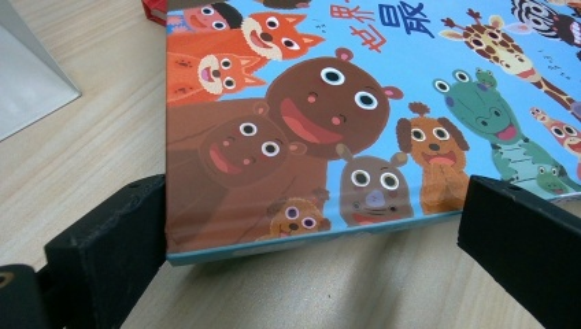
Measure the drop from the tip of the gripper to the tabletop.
1.5cm
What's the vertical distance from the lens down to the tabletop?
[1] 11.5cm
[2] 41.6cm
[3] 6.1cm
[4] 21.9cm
1
